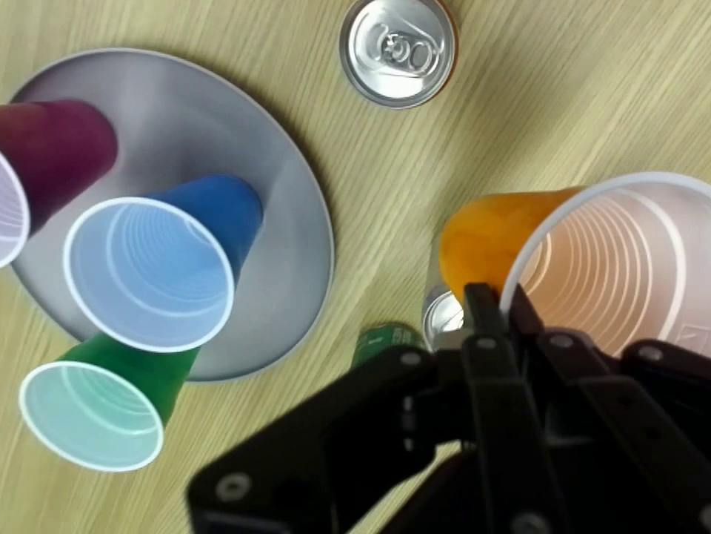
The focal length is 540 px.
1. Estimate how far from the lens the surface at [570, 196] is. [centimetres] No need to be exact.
15 cm, roughly.
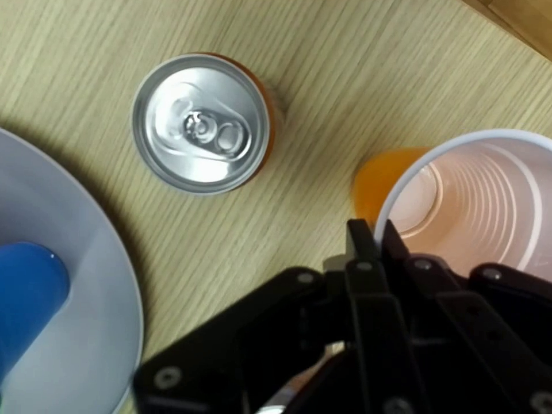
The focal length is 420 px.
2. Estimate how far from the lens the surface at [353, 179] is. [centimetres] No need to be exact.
27 cm, roughly.
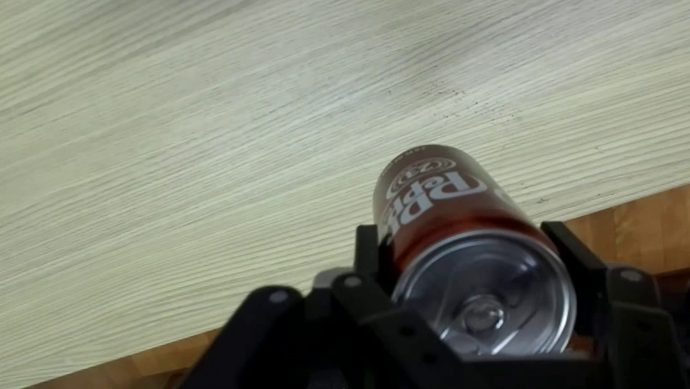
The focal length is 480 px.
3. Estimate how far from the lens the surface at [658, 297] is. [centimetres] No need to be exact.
11 cm, roughly.
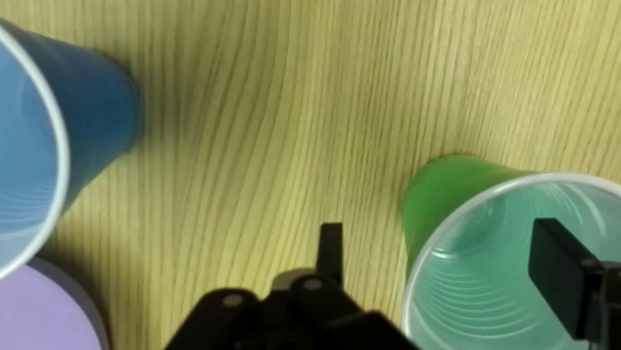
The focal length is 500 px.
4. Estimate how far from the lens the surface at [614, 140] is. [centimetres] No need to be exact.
26 cm, roughly.
